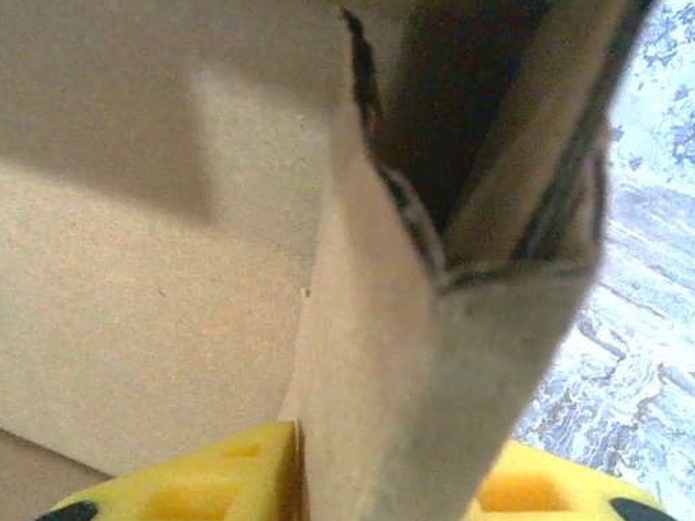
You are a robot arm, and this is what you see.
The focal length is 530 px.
(1) How far does the camera sit from the spot at pixel (x=135, y=158)?
1: 0.09 meters
2: 0.03 meters
3: 0.05 meters
4: 0.01 meters
Solution: 1
(2) Tell me how far into the scene the spot at pixel (x=475, y=26) sits, measured from the camera.
1: 0.06 meters
2: 0.11 meters
3: 0.20 meters
Solution: 1
(3) Compute the norm of the vector from the spot at pixel (x=3, y=468) to the spot at pixel (x=635, y=261).
1: 0.33 meters
2: 0.16 meters
Solution: 1
(4) Depth of the spot at pixel (x=139, y=222) from the viewer?
1: 0.17 meters
2: 0.10 meters
3: 0.06 meters
4: 0.30 meters
Solution: 2
(5) Need depth of the spot at pixel (x=3, y=468) from the camera.
1: 0.16 meters
2: 0.26 meters
Solution: 1
(6) Less than 0.04 meters from the camera: is that where the spot at pixel (x=180, y=42) is?
1: No
2: Yes
Solution: 1
(7) Is the spot at pixel (x=144, y=157) or the spot at pixel (x=635, y=261) the nearer one?
1: the spot at pixel (x=144, y=157)
2: the spot at pixel (x=635, y=261)
Solution: 1
(8) How far apart, point to point, are the spot at pixel (x=144, y=157) and the spot at pixel (x=180, y=42)?
1: 0.02 meters
2: 0.04 meters
3: 0.08 meters
4: 0.17 meters
Solution: 1
